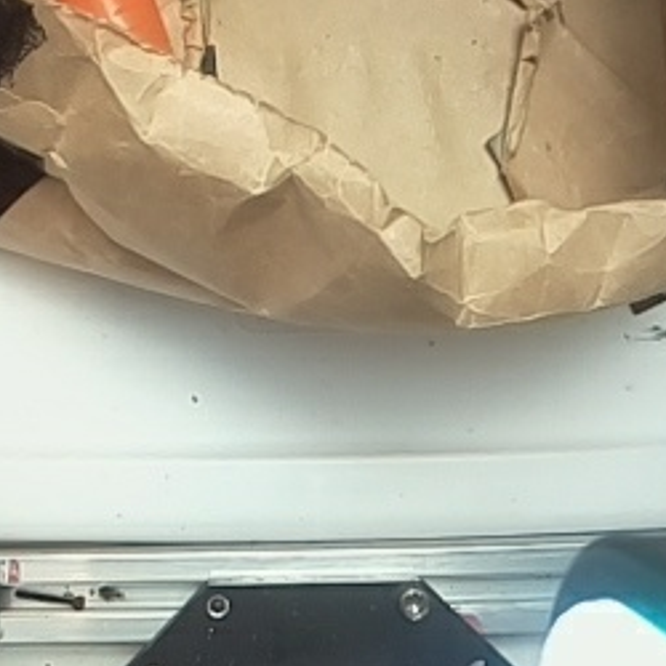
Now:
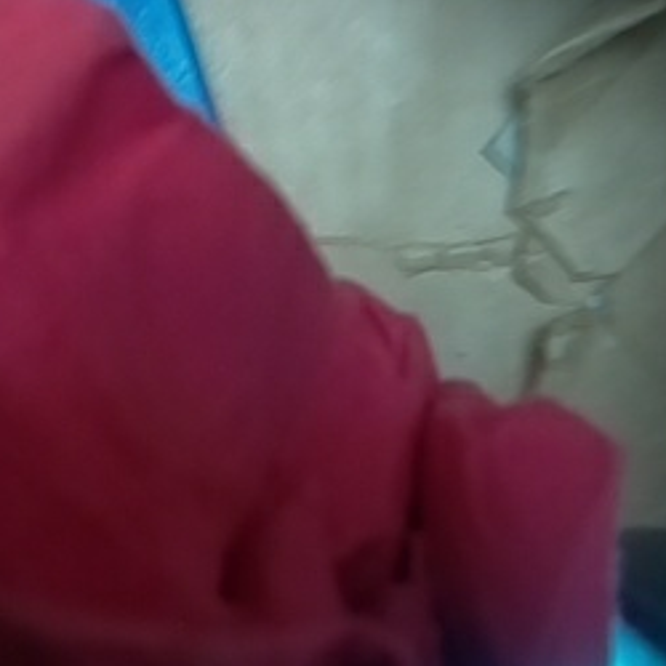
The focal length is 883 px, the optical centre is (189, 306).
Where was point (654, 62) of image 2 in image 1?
out of view
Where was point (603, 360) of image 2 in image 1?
[562, 46]
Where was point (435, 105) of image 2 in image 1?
out of view
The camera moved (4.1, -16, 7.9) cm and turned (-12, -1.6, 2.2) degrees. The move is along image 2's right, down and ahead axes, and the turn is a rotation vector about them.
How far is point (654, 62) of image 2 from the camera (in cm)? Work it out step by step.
In image 1: out of view, so can't triangulate
Depth by eye ≈ 17.0 cm
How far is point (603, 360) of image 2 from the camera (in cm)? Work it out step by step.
In image 1: (562, 46)
Lens distortion: too large to triangulate
Depth by eye ≈ 18.1 cm
